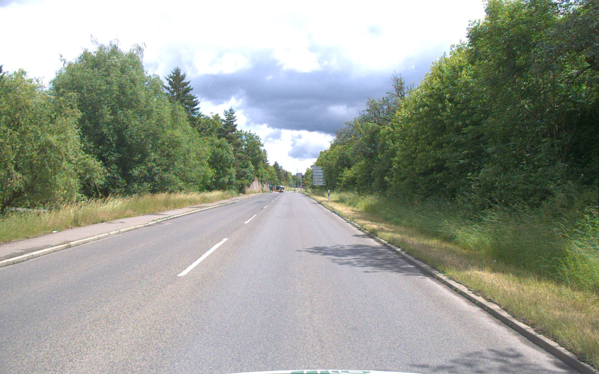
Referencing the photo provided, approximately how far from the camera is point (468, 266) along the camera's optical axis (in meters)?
8.71

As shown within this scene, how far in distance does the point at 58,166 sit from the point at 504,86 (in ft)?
57.9

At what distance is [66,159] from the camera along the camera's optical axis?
848 inches

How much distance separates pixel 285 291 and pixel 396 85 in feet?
128

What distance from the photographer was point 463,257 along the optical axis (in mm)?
9856

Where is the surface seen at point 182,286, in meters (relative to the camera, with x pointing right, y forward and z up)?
(-1.84, 7.64, -1.48)

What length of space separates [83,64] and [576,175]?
35056 mm

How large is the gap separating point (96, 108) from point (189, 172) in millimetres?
9530

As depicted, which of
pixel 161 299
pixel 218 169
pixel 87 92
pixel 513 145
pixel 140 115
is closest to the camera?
pixel 161 299

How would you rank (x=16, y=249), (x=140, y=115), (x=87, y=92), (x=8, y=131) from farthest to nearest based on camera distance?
(x=140, y=115), (x=87, y=92), (x=8, y=131), (x=16, y=249)

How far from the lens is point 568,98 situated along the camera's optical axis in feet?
52.1

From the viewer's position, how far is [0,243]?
14350 mm

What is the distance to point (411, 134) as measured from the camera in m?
25.6

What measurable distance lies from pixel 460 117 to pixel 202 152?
28779 millimetres

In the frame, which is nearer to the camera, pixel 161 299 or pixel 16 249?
pixel 161 299

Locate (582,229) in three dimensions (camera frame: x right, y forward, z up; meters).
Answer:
(5.55, 10.06, -0.87)

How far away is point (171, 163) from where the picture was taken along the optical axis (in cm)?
3928

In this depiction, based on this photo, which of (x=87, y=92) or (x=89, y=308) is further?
(x=87, y=92)

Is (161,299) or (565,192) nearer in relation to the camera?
(161,299)

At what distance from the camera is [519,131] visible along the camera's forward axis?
49.9 feet

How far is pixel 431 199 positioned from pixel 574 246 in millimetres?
15485

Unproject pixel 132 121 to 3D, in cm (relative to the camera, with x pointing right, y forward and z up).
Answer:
(-1229, 3592, 423)

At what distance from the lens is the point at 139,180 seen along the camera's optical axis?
37789mm
